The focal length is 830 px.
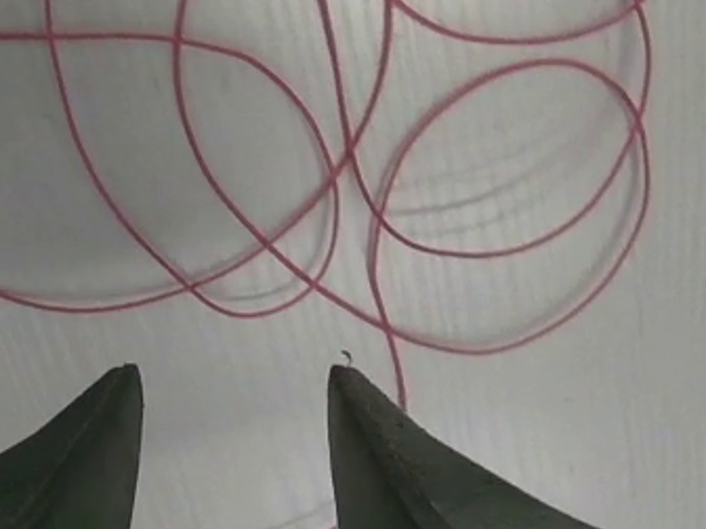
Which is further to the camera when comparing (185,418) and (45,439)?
(185,418)

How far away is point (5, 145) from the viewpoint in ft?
0.590

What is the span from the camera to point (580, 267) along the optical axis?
0.730ft

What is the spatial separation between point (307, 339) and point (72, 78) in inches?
3.40

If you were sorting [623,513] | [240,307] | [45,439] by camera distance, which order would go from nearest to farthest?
1. [45,439]
2. [240,307]
3. [623,513]

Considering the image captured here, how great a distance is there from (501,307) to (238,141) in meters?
0.082

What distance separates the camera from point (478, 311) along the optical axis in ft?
0.724

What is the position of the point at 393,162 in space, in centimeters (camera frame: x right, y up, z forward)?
(0.9, 2.4, 20.2)

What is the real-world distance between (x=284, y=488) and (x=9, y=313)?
3.51 inches

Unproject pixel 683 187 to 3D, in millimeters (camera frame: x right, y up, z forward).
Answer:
(83, 19, 221)

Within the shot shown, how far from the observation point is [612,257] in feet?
0.734

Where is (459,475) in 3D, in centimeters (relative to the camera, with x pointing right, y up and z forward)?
(1.2, -2.4, 9.6)

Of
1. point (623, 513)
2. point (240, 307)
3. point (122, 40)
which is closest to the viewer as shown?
point (122, 40)

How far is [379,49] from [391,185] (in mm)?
32

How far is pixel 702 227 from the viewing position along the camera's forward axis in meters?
0.226

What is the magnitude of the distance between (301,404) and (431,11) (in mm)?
103

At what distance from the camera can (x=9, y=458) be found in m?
0.095

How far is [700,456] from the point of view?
25.3 centimetres

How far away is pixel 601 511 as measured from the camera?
253 millimetres

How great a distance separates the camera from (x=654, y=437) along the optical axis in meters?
0.247

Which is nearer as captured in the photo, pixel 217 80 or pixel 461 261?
pixel 217 80

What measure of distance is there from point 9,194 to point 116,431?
0.090m

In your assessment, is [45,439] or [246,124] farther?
[246,124]
